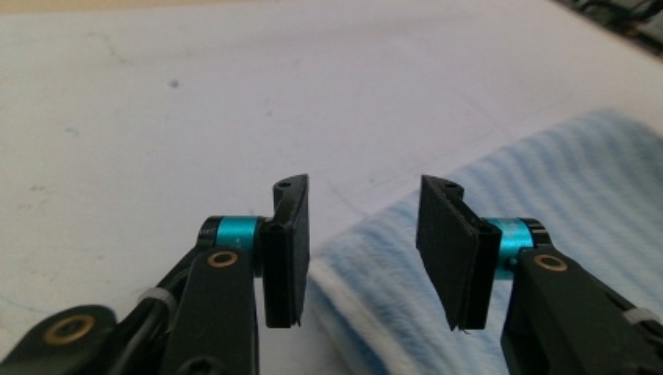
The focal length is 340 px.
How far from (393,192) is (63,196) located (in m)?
0.150

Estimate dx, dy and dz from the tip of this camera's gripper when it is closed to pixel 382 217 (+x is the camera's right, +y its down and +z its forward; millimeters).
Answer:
(15, 7, 51)

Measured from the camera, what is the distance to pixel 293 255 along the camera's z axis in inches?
2.93

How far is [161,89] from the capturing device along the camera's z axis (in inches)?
7.61

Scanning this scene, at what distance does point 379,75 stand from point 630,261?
19.1cm

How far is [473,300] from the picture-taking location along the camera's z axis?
0.075m

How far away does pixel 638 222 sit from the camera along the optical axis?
0.206 metres

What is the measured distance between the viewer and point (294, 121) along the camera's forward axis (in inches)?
7.86

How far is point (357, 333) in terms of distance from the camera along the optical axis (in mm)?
112

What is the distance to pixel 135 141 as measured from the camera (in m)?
0.166

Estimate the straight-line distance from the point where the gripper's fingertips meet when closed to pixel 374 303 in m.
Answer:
0.037

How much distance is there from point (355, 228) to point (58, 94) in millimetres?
168

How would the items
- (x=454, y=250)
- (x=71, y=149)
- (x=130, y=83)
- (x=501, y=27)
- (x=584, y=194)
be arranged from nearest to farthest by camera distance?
1. (x=454, y=250)
2. (x=71, y=149)
3. (x=130, y=83)
4. (x=584, y=194)
5. (x=501, y=27)

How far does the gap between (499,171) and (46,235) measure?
0.226 m

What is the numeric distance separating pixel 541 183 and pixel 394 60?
0.143 meters

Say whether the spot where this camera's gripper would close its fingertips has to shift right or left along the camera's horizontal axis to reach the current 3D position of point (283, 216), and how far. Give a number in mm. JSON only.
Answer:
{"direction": "left", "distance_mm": 21}

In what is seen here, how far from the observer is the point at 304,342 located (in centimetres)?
12.4

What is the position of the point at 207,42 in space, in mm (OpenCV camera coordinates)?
(-86, -100, 233)

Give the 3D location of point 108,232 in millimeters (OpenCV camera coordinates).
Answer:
(-89, 18, 135)

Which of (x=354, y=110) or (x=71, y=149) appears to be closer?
(x=71, y=149)

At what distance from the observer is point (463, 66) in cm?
29.1

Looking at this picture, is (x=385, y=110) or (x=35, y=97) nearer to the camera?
(x=35, y=97)

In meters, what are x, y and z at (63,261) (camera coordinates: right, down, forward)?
(-0.099, 0.027, 0.124)

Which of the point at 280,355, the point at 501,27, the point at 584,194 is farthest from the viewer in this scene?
the point at 501,27

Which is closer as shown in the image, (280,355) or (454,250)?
(454,250)

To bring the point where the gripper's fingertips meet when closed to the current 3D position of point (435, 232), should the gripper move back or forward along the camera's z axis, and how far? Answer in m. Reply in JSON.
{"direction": "back", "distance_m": 0.020}

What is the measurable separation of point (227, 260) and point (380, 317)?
2.79 inches
